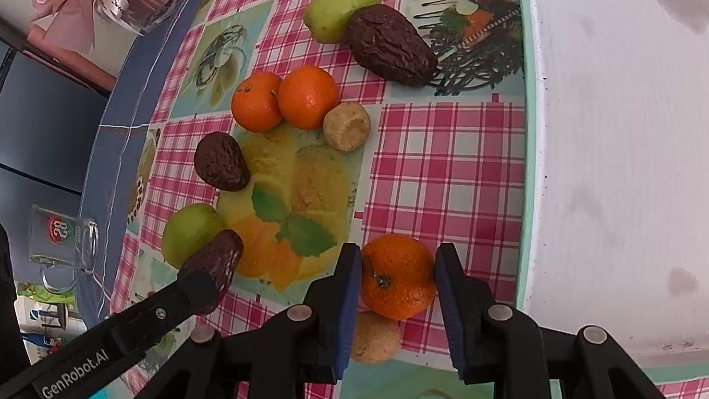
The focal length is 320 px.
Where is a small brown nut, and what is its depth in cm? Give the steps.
Location: (348, 120)
Edge pixels: (325, 137), (369, 115)
Apparent size = √((369 - 325)² + (137 - 115)²) = 49 px
Real size ≈ 2.4 cm
Depth = focal length × real size / apparent size = 320 × 2.4 / 49 = 15.7 cm
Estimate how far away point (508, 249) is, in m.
0.131
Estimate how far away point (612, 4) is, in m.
0.132
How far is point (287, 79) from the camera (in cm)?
16.4
